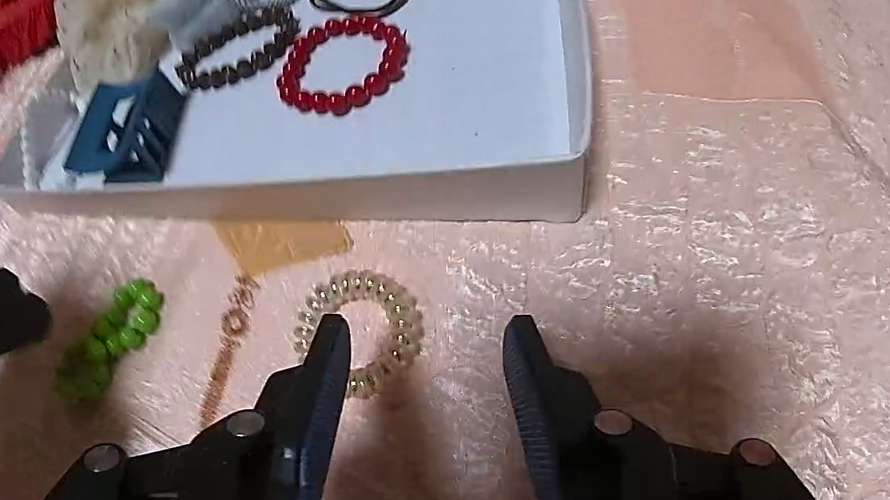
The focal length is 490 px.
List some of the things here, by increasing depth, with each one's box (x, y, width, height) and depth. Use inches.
1. green bead bracelet: [54, 279, 111, 124]; 6.5 in
2. rose gold bracelet: [201, 275, 59, 154]; 6.6 in
3. blue hair claw clip: [64, 69, 123, 114]; 8.0 in
4. red bead bracelet: [276, 15, 133, 101]; 8.3 in
5. dark brown bead bracelet: [175, 6, 125, 84]; 10.1 in

